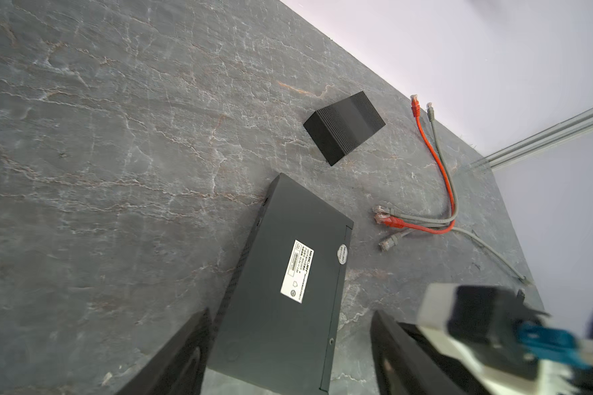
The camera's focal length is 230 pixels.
The z-distance from the camera to the small black box at (342, 124) is 30.8 centimetres.
The lateral correction needed for the small black box at (342, 124) is to the right.
In the gripper's frame, the small black box at (342, 124)'s up/down displacement from the approach line is 3.2 centimetres up.
